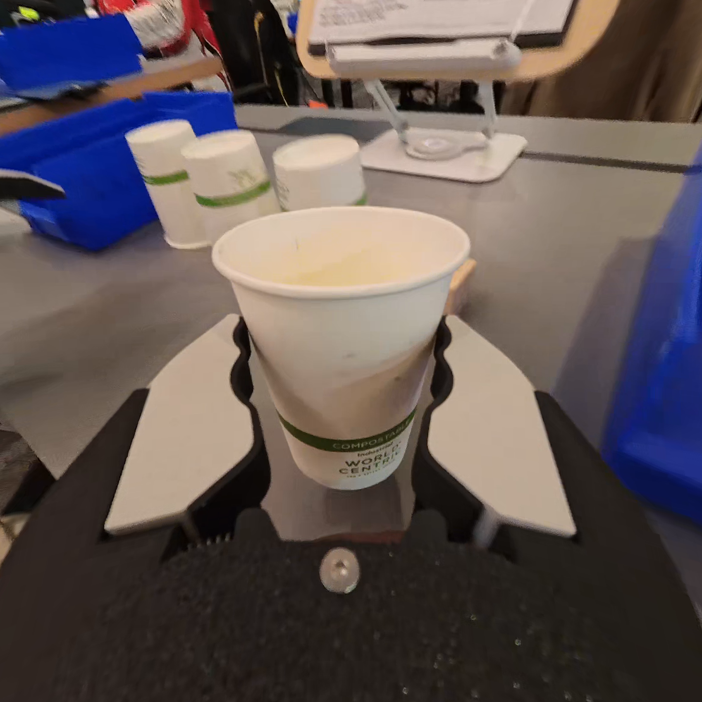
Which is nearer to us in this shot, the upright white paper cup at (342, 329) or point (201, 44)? The upright white paper cup at (342, 329)
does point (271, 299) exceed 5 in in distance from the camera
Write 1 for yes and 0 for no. 0
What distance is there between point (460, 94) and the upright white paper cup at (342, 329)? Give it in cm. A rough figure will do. 285 cm
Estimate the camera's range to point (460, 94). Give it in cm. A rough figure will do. 222 cm
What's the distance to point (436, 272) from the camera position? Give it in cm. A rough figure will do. 9 cm
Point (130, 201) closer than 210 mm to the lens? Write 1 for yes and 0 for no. 0
